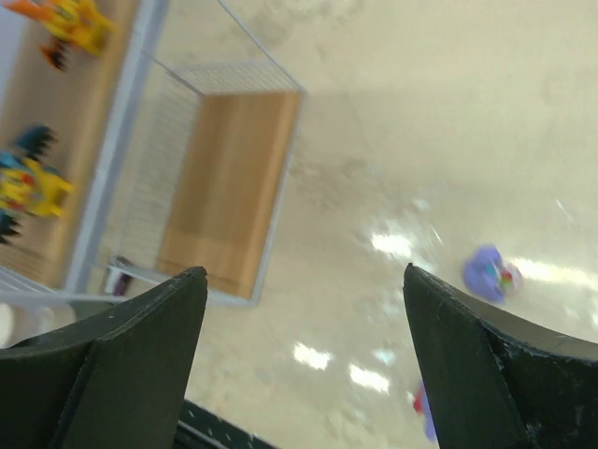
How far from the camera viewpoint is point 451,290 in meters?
0.113

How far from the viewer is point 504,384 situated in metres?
0.074

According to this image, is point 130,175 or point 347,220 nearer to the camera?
point 347,220

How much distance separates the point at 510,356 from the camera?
0.071 metres

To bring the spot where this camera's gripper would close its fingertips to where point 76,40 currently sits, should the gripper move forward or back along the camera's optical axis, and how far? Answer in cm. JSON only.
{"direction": "forward", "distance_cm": 13.1}

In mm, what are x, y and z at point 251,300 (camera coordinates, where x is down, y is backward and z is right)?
(93, -484, -72)

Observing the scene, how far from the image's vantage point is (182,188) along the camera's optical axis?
1.882ft

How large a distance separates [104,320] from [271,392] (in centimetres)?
39.8

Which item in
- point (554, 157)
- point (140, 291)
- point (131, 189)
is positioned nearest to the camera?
point (554, 157)

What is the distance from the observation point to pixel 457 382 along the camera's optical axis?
0.096 meters

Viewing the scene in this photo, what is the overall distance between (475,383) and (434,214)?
33.0cm

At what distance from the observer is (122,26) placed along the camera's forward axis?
0.977 feet

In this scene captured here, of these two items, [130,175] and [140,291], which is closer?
[140,291]

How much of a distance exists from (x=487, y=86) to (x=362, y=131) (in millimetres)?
146

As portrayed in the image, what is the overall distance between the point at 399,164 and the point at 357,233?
9.4cm

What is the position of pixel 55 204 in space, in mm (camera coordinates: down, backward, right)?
(-20, -280, -194)

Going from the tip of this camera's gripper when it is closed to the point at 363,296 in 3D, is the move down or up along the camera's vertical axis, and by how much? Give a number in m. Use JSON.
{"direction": "down", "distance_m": 0.056}

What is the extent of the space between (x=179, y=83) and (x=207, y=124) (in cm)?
14.0

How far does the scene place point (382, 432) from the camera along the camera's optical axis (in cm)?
37.8

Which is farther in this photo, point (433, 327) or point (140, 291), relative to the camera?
point (140, 291)

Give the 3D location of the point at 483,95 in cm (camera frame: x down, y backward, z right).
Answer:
(-14.6, -39.7, 19.3)

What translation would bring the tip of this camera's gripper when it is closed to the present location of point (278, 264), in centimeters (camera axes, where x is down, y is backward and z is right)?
(2.6, -32.8, -3.4)

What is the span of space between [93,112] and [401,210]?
0.313m

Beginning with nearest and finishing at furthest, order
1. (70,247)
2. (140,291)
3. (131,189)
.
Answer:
(70,247) < (140,291) < (131,189)

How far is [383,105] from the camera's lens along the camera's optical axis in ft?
1.482

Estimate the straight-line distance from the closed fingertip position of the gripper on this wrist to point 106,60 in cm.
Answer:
26.9

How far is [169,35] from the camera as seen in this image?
0.693m
